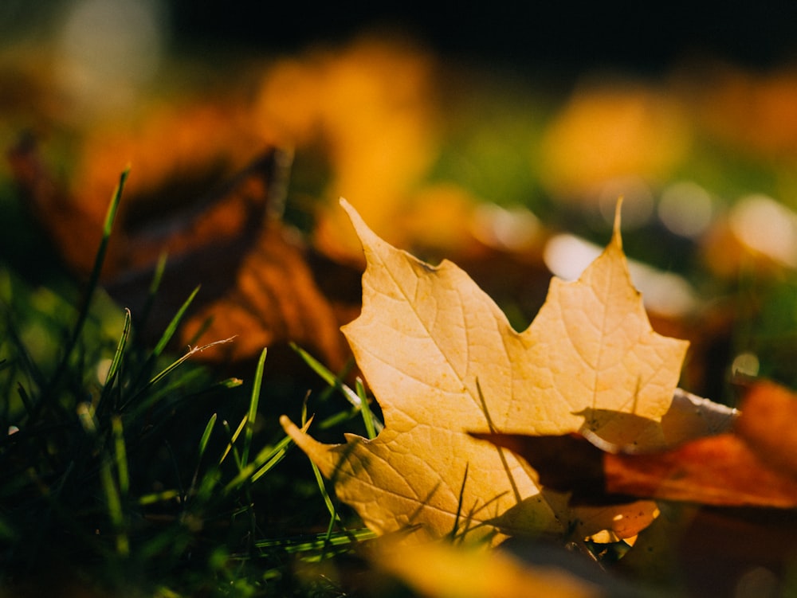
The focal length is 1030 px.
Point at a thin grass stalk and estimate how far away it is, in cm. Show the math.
Position in the image: (89, 291)
Edges: (39, 408), (127, 170)
Apparent size = √((127 - 39)² + (408 - 170)²) = 254 px
Actual size ≈ 5.5 cm
Distance = focal length · actual size / apparent size = 1030 · 5.5 / 254 = 22.3 cm
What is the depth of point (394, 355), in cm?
19.7
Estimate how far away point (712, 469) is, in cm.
17.3
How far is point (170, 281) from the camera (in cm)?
27.2
